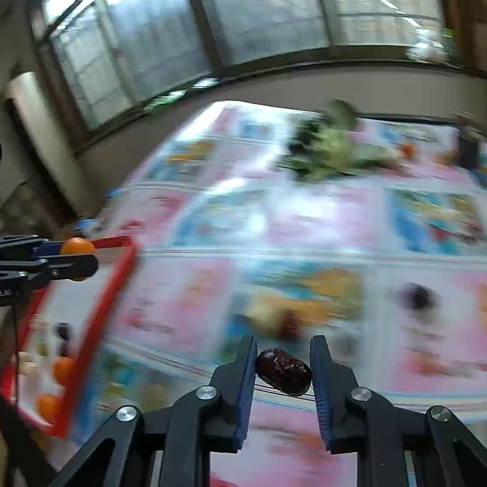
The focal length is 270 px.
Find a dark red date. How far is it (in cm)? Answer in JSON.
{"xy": [283, 371], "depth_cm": 11.2}
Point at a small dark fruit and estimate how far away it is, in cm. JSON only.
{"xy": [418, 296], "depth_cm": 20.5}
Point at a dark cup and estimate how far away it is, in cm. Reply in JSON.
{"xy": [469, 151], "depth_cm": 31.3}
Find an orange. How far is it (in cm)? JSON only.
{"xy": [77, 247], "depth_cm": 17.3}
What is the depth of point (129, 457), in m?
0.049
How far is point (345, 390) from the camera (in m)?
0.082
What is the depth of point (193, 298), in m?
0.277
